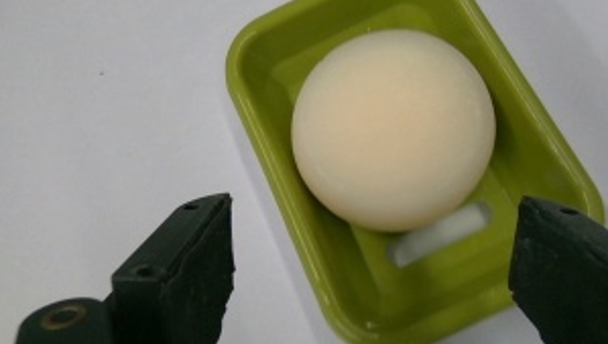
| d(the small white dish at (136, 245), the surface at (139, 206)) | Can't see any small white dish |
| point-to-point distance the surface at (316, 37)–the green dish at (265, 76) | 2.5 centimetres |
